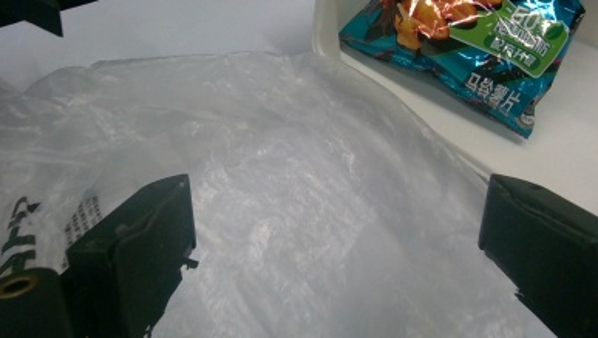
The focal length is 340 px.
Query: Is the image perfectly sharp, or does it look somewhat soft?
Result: The image looks somewhat soft and slightly grainy rather than perfectly sharp.
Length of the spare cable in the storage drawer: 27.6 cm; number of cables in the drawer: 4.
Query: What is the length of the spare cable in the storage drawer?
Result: The spare cable is 27.6 cm long.
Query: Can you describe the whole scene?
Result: A wrinkled, see-through plastic bag with some dark printing at the left covers much of the view. Dark gripper fingers reach in from the left and right sides. A glossy teal snack packet with a green label rests on a white surface at the upper right.
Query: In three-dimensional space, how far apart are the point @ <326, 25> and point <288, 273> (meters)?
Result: 0.181 metres
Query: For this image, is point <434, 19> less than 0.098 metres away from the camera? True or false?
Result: false
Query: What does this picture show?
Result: A crumpled translucent plastic bag lies between two dark gripper fingers, with a shiny teal snack packet at the upper right.
